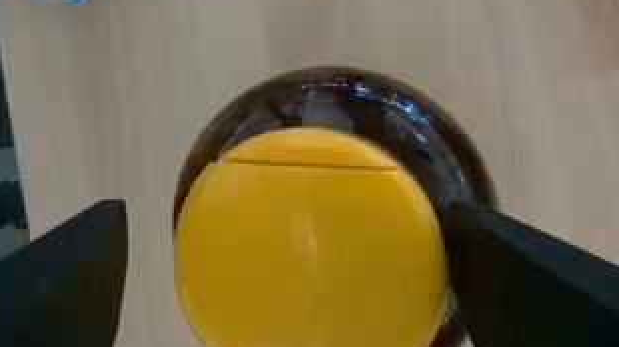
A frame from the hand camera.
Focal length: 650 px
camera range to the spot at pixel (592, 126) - 369 mm
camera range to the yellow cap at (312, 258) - 101 mm
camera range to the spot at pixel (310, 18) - 239 mm
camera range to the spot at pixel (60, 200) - 261 mm
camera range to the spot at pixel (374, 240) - 100 mm
